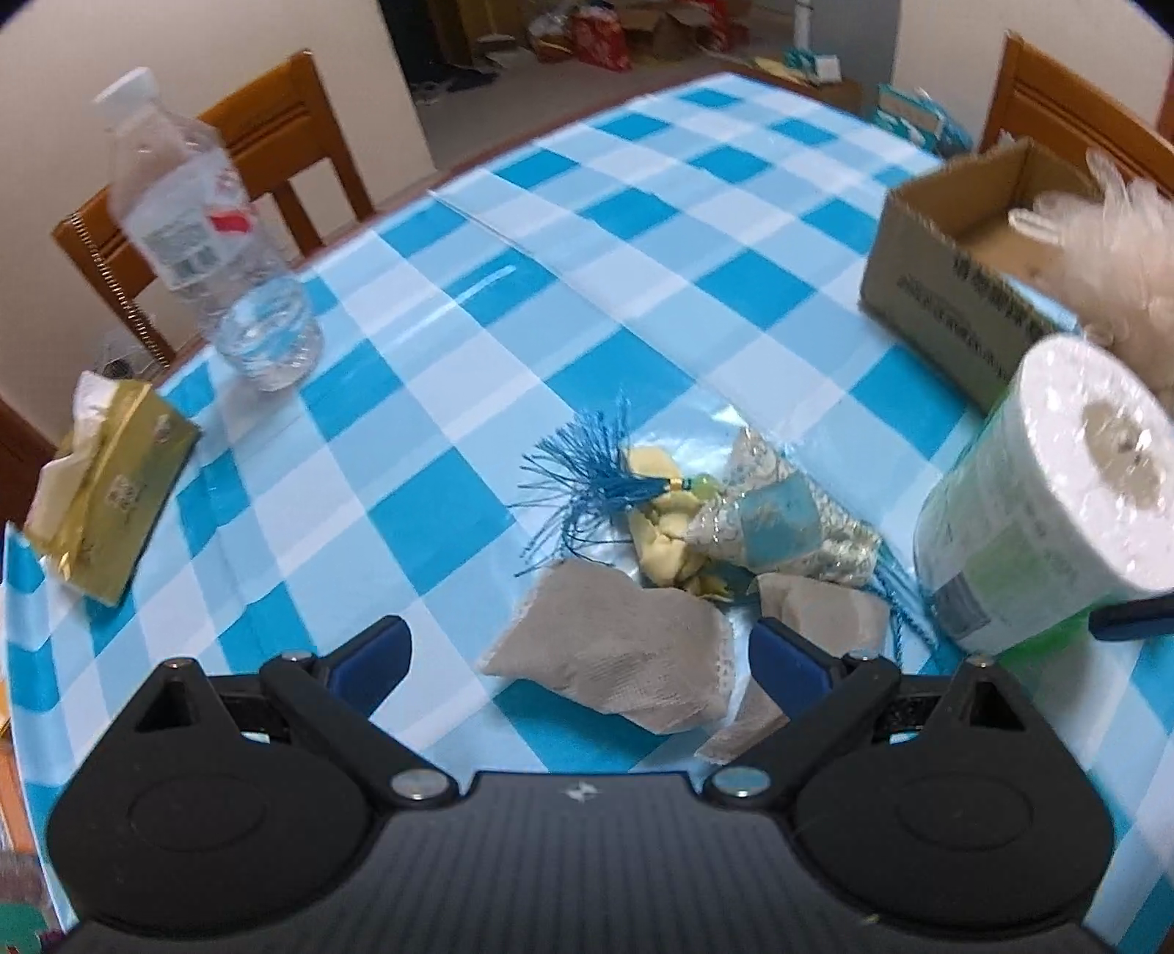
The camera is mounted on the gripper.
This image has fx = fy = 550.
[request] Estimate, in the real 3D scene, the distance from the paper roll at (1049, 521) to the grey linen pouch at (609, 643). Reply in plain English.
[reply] That's roughly 15 centimetres.
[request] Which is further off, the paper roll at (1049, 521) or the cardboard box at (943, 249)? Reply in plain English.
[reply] I'd go with the cardboard box.
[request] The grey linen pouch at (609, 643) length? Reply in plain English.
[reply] About 8 centimetres.
